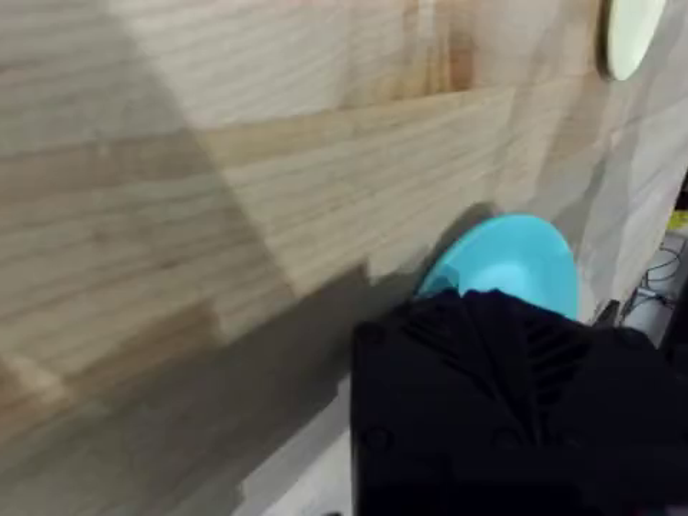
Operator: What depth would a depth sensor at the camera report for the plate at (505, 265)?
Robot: 21.8 cm
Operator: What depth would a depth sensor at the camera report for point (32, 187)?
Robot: 8.0 cm
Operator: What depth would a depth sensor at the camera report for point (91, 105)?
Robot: 8.3 cm
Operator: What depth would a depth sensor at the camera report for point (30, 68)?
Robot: 7.5 cm
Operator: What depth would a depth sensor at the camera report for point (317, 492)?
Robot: 18.8 cm
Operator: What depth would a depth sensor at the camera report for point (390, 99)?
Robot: 14.8 cm
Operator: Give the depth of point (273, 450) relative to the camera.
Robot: 15.6 cm
